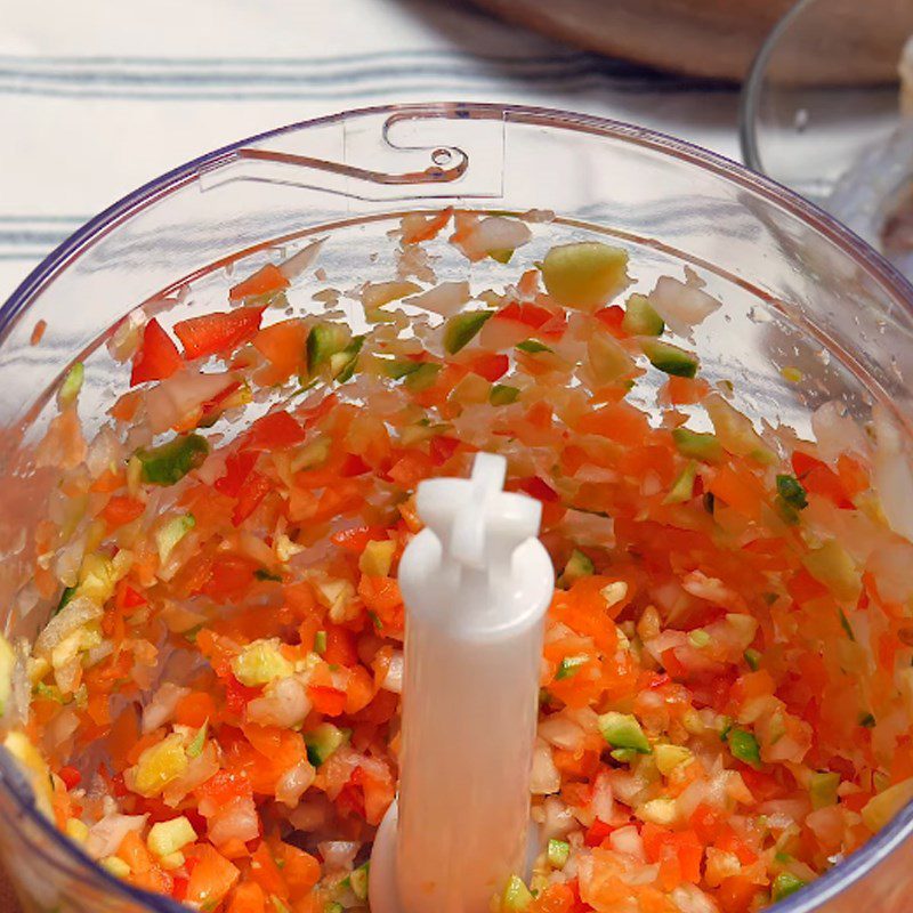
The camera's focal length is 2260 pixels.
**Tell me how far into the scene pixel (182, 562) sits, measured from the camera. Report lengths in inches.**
Close to 14.7 in.

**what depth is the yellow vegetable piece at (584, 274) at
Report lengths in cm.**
I'd say 37.2 cm.

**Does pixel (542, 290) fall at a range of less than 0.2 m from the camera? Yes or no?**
no

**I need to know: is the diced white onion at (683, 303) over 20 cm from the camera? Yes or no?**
yes

